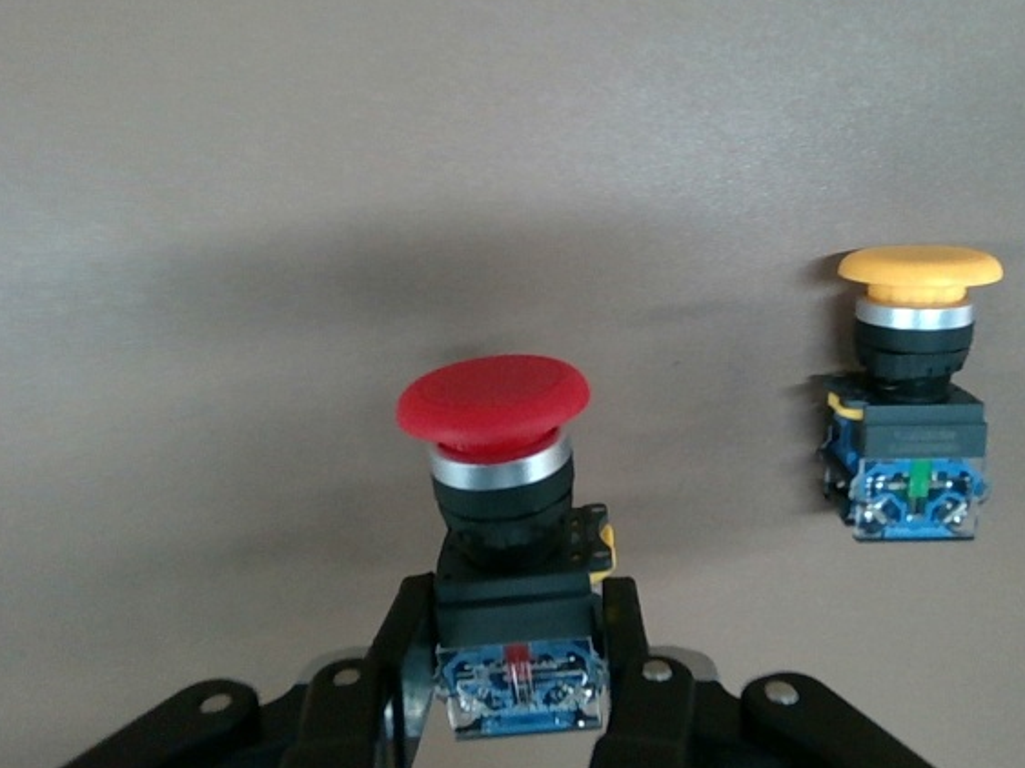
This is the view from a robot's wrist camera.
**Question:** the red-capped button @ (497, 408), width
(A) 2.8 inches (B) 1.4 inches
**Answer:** (B) 1.4 inches

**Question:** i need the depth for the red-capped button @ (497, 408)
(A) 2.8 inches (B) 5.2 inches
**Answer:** (B) 5.2 inches

